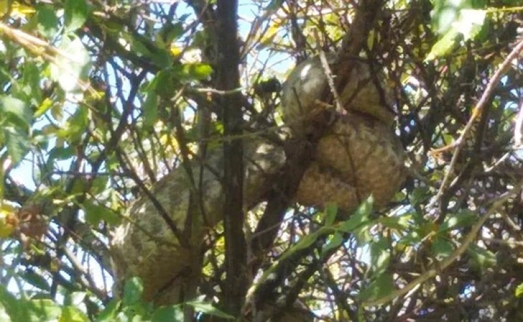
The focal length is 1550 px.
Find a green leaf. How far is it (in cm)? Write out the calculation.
Position in the image: (208, 309)
Edge pixels: (187, 302), (234, 318)
Apparent size = √((234 - 187)² + (318 - 302)²) = 50 px
Real size ≈ 6.4 cm
Depth = focal length × real size / apparent size = 1550 × 6.4 / 50 = 198.4 cm
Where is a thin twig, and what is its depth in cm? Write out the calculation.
Position in the image: (450, 258)
Edge pixels: (364, 305), (519, 190)
Apparent size = √((519 - 364)² + (305 - 190)²) = 193 px
Real size ≈ 26.4 cm
Depth = focal length × real size / apparent size = 1550 × 26.4 / 193 = 212.0 cm
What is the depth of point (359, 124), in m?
2.303
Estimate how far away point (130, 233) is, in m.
2.379
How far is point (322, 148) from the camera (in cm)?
231.2
